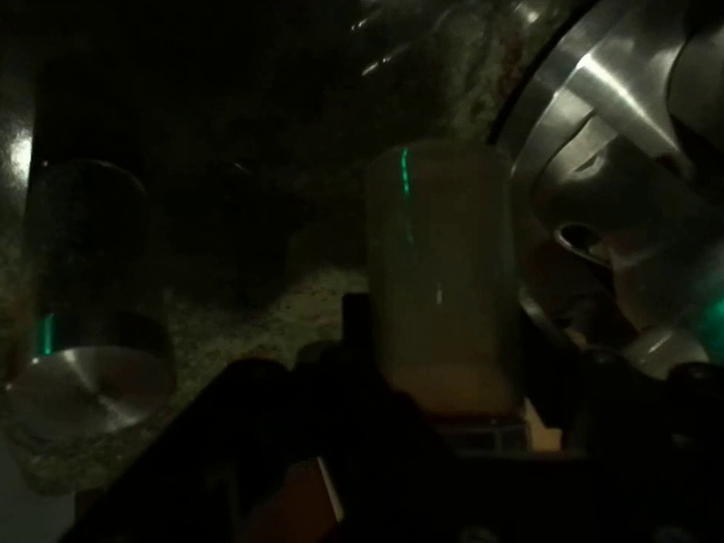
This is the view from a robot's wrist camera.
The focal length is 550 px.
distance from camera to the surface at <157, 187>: 21.2 centimeters
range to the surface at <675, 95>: 22.7 centimeters
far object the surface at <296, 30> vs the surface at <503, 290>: the surface at <296, 30>
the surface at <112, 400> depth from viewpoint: 15.1 centimeters
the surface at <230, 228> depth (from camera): 23.7 centimeters
